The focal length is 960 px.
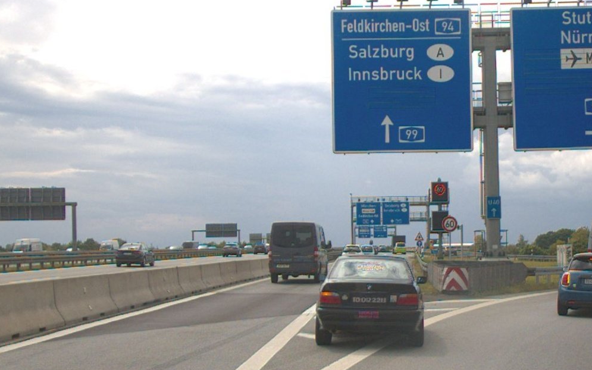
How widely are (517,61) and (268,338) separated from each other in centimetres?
2637

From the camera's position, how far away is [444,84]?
3941 centimetres

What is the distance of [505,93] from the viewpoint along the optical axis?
1564 inches

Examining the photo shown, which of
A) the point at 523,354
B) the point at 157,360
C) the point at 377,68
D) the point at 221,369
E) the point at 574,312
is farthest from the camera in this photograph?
the point at 377,68

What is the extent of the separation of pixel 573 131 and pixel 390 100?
7646 mm

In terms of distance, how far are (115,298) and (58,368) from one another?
9566 millimetres

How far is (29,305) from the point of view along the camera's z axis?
54.7 feet

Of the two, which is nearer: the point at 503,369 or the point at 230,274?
the point at 503,369

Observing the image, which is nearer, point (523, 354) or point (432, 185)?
point (523, 354)

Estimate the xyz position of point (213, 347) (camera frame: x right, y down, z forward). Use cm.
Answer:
(-121, 230, 1429)

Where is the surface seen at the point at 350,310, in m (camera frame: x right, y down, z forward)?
(0.78, 1.73, 13.75)

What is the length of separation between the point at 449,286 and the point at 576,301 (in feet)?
25.5

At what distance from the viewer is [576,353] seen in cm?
1382

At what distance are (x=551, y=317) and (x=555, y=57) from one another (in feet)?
66.7

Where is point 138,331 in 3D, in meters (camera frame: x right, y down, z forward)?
(-2.76, 2.45, 17.07)

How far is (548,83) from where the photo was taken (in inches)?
1540

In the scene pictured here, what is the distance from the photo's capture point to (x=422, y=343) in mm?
14196

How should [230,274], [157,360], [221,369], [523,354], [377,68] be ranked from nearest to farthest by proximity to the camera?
1. [221,369]
2. [157,360]
3. [523,354]
4. [230,274]
5. [377,68]

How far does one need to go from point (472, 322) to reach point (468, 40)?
22009mm

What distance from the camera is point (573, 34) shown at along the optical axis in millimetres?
39117

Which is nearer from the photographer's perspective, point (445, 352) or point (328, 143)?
point (445, 352)

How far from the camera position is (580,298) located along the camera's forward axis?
21508 mm

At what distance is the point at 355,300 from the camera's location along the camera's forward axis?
13484 millimetres
